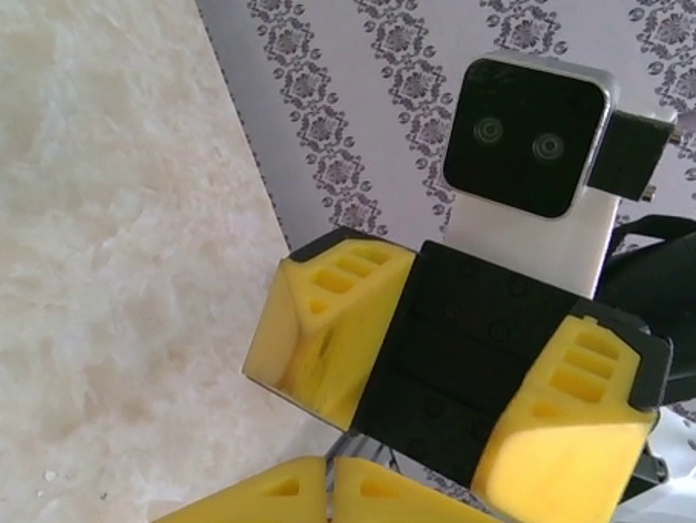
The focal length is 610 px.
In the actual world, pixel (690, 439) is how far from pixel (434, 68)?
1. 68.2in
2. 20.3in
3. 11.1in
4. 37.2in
2. 20.3in
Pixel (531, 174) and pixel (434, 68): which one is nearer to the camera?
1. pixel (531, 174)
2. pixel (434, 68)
1. pixel (531, 174)
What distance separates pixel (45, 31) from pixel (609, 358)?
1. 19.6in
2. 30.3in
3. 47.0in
1. 19.6in
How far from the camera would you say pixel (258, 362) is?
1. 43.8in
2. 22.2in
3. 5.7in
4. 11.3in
3. 5.7in
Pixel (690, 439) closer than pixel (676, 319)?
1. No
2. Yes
1. No
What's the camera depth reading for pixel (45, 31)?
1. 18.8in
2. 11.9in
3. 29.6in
1. 18.8in
